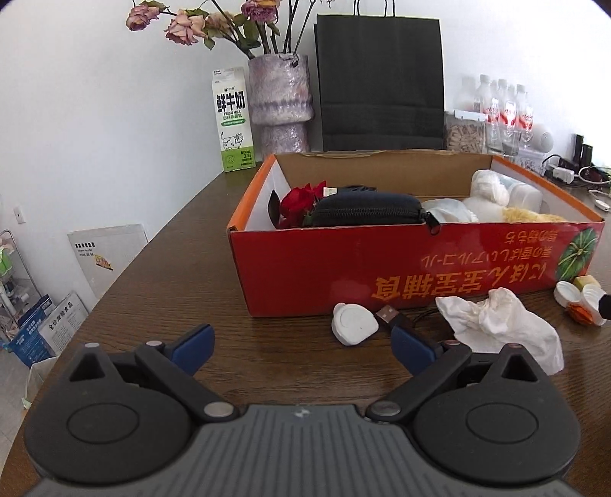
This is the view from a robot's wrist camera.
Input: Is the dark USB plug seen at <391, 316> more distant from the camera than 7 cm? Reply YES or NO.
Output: YES
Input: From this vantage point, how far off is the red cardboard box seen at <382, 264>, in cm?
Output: Looks like 16.8 cm.
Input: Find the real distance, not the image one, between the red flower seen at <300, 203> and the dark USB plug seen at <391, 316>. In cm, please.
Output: Estimated: 12.3 cm.
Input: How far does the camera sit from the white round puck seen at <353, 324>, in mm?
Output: Looks like 174 mm.
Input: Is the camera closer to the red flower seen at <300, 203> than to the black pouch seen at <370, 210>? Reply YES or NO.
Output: NO
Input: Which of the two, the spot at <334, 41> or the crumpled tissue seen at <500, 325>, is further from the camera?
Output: The spot at <334, 41> is deeper.
